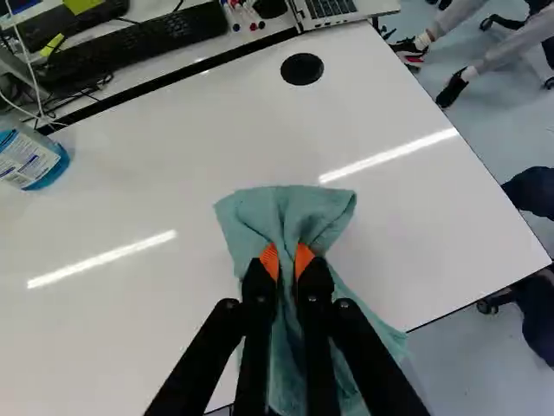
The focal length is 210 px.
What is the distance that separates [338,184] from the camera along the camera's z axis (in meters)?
0.348

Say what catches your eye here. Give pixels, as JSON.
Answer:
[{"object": "towel", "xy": [286, 212]}]

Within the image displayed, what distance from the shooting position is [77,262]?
34.4cm

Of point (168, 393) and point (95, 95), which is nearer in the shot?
point (168, 393)

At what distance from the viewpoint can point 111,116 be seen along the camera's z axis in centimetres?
43.8

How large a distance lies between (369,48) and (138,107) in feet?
1.665

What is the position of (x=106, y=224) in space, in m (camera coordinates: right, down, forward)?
(-0.315, 0.015, 0.362)

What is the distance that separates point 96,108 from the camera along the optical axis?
454 mm

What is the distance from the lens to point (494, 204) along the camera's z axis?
1.036ft

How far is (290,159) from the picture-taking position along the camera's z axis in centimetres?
37.0

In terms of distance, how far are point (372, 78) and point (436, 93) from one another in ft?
4.246

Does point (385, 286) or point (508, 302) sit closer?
point (385, 286)

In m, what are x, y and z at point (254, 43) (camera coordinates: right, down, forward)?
(-0.068, -0.392, 0.465)

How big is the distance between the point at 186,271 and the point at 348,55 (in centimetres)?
52.2

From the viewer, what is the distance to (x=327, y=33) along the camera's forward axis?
454 mm

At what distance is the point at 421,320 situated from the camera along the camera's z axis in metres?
0.279

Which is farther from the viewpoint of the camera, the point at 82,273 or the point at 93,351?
the point at 82,273

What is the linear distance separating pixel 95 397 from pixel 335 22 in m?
0.782
